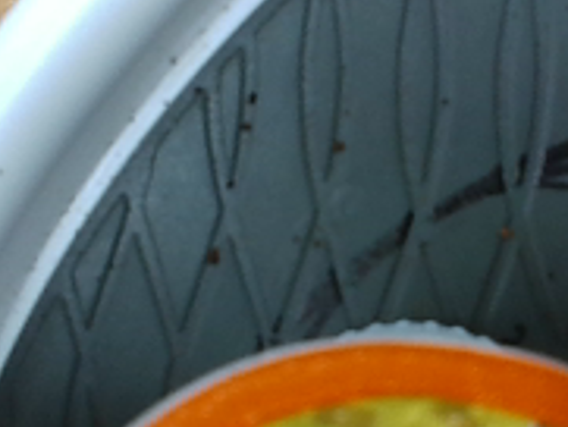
<question>What's the z-distance of point 525,259 from the camera?</question>
<answer>9.7 centimeters.</answer>
<question>Guess how far point 384,249 is from the lens.</question>
<answer>9.9 centimeters.</answer>
<question>From this vantage point, how far off is point 221,302?</question>
<answer>10.2 centimeters.</answer>
<question>Give an estimate of the distance between point 221,302 and point 425,227.</question>
<answer>2.3 centimeters.</answer>
<question>Does point 51,233 fall at a range of less than 20 centimeters from the camera? Reply YES or NO.</question>
<answer>YES.</answer>
<question>What is the depth value of point 83,381?</question>
<answer>10.4 centimeters.</answer>
